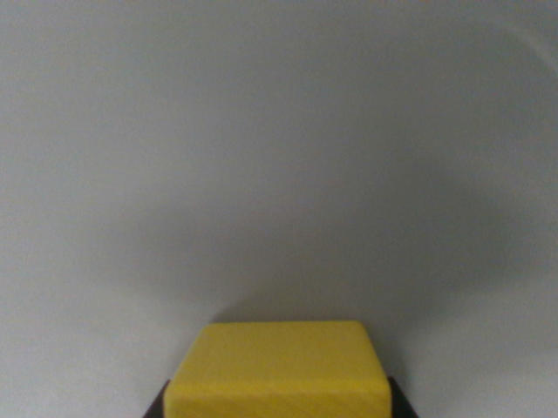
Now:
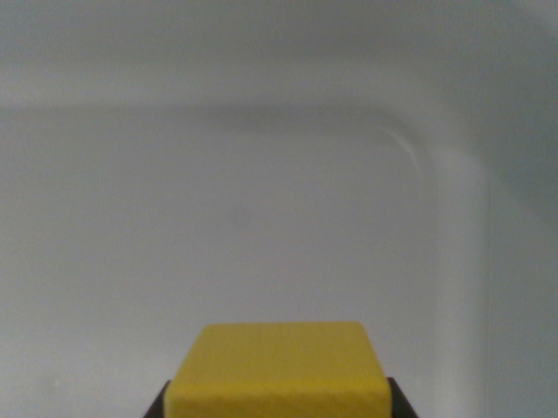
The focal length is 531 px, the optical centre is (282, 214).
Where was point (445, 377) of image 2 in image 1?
out of view
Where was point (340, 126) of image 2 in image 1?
[403, 15]
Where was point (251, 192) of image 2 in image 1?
[195, 170]
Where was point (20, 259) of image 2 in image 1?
out of view
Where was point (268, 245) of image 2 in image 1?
[236, 292]
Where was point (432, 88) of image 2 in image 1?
out of view
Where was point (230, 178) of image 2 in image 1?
[146, 140]
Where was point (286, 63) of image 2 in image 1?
out of view
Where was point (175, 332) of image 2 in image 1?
out of view
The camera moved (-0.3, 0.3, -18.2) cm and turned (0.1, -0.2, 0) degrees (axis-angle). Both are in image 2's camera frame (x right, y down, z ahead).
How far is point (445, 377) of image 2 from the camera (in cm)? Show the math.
Same point in image 1: out of view, so can't triangulate
Depth ≈ 32.8 cm
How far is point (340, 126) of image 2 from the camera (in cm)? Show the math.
Same point in image 1: (403, 15)
Lens distortion: small
With the camera's turn undone = (403, 15) rotated by (-0.1, 0.2, 0) degrees = (405, 16)
Shift in y = 16 − 126 = -110 px
Pixels from centre = 16 − 214 = -198 px
Depth = (focal length × move down − pixels from centre × move ahead) ÷ shift = (531 × 0.3 − (-198) × (-18.2)) ÷ (-110) = (159.3 − 3603.6) ÷ (-110) = -3444.3 ÷ (-110) = 31.3 cm
